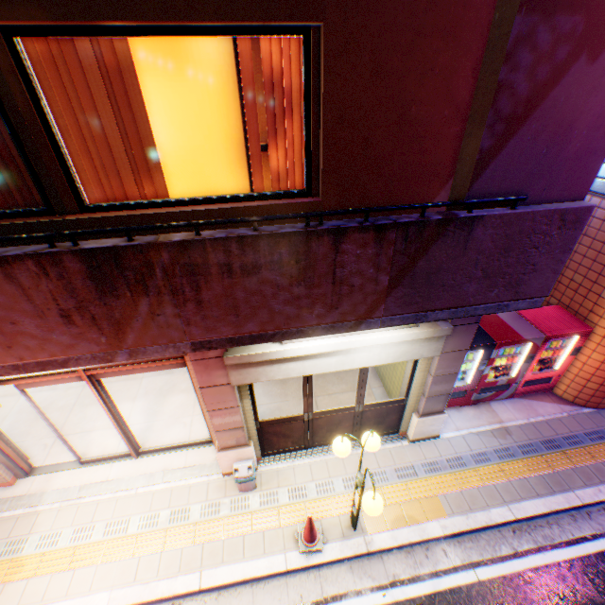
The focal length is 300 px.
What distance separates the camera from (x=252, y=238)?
251cm

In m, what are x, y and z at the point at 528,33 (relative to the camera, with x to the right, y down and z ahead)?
(1.60, -1.90, 2.13)

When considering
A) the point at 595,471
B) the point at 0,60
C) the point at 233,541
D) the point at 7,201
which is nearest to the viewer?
the point at 0,60

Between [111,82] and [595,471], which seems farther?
[595,471]

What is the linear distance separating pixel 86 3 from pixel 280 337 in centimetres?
333

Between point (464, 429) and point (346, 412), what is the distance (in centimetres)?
299

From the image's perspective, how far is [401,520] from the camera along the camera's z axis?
17.8ft

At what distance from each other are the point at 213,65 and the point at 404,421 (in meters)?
6.76

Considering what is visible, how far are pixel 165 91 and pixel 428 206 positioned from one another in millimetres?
3169

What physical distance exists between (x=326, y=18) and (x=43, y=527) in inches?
344

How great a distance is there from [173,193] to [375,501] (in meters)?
4.85

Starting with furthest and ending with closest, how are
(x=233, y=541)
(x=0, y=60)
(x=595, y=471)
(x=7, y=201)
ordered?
1. (x=595, y=471)
2. (x=233, y=541)
3. (x=7, y=201)
4. (x=0, y=60)

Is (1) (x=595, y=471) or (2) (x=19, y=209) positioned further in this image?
(1) (x=595, y=471)

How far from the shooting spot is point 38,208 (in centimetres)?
362

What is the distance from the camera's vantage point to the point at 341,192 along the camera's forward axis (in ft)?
12.3

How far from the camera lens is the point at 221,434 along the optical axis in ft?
17.8

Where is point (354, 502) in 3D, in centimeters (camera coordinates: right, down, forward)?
(87, 331, 501)

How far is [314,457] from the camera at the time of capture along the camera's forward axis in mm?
6414

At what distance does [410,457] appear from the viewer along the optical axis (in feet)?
20.9

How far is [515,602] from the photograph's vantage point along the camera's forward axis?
4.69m

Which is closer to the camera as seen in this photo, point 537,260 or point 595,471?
point 537,260

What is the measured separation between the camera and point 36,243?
3.50m

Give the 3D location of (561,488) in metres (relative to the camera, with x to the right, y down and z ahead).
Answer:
(4.98, 3.57, 5.81)
